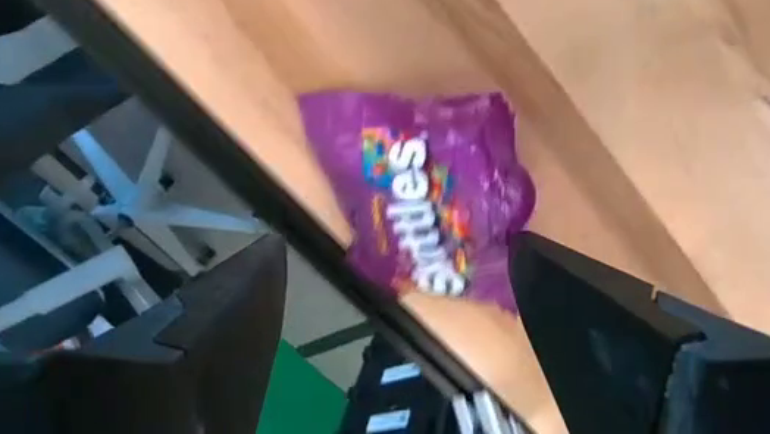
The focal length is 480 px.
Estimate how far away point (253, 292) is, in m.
0.08
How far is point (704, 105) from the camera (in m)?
0.11
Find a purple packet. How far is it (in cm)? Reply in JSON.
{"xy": [434, 205], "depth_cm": 13.7}
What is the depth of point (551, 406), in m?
0.19
